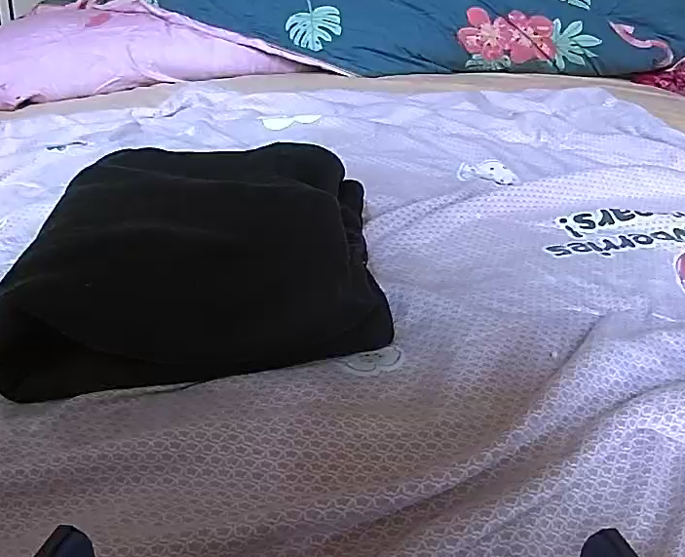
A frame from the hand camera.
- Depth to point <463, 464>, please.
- Maybe 18.7 cm.
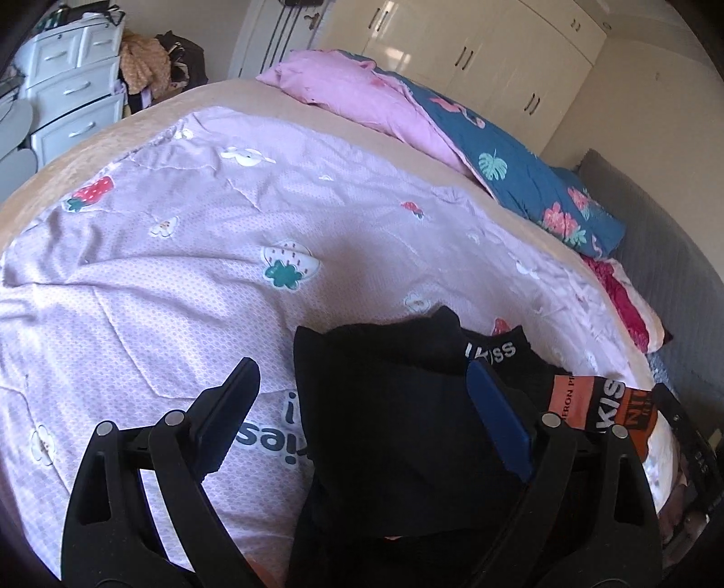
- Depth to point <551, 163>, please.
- Maybe 211.2 cm.
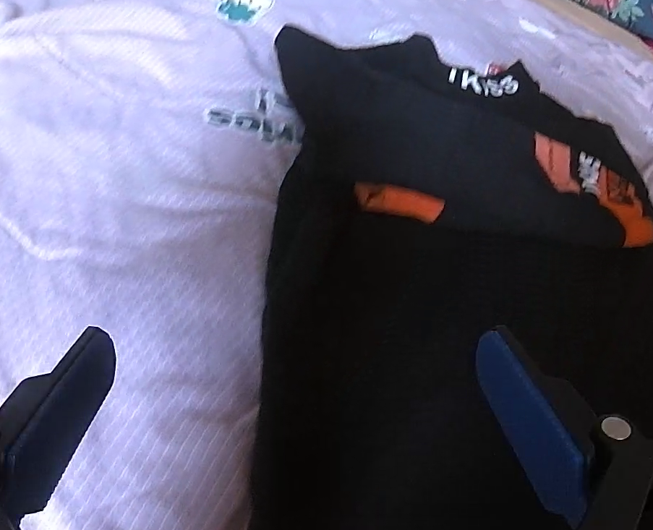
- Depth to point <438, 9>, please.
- Maybe 50.8 cm.
